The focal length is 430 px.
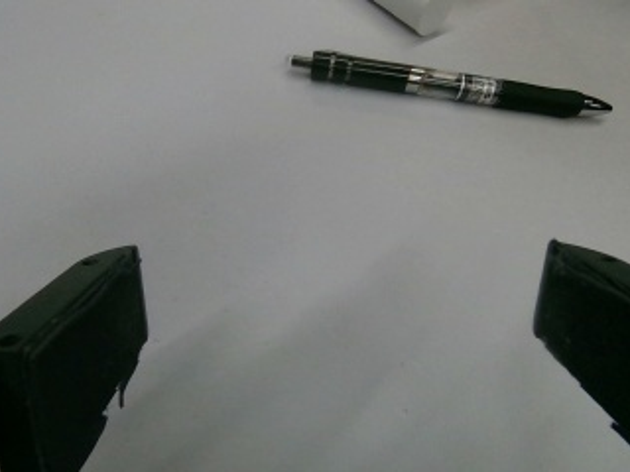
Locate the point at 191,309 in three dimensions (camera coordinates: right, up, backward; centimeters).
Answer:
(-3.7, -2.2, -12.8)

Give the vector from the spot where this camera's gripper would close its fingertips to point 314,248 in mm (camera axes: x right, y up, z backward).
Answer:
(-5, 3, -32)

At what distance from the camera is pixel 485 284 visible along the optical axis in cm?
14.8

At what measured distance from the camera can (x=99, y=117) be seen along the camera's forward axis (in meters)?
0.164

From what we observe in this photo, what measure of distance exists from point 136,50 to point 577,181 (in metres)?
0.200

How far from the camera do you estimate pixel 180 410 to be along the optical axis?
11.2 cm

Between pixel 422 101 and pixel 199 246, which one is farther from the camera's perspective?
pixel 422 101

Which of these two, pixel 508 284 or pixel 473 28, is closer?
pixel 508 284

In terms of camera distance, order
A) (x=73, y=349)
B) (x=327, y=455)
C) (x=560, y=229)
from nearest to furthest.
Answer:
1. (x=73, y=349)
2. (x=327, y=455)
3. (x=560, y=229)

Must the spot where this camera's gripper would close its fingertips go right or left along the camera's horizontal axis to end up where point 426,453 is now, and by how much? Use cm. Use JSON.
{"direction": "right", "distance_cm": 2.5}

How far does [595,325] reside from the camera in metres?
0.072

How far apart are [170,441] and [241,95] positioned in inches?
5.35

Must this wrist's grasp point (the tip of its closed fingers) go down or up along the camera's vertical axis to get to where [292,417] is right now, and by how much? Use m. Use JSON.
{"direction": "down", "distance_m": 0.042}

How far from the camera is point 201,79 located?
185mm

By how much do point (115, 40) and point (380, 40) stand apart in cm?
12.8

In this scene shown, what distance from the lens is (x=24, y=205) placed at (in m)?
0.138

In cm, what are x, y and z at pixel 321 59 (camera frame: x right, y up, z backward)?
(0.3, 7.8, -18.9)

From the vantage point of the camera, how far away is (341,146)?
0.571ft

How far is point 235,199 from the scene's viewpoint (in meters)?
0.152

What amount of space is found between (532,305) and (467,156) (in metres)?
0.067

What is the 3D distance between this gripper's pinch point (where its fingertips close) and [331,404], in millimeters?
40

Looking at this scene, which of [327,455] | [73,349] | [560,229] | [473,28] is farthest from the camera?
[473,28]

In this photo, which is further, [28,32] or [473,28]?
[473,28]

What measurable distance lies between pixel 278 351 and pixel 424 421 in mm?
45

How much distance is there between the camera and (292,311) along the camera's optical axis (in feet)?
0.433

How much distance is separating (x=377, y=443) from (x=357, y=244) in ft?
0.206

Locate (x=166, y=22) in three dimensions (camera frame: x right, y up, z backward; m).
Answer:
(-0.072, 0.103, -0.202)
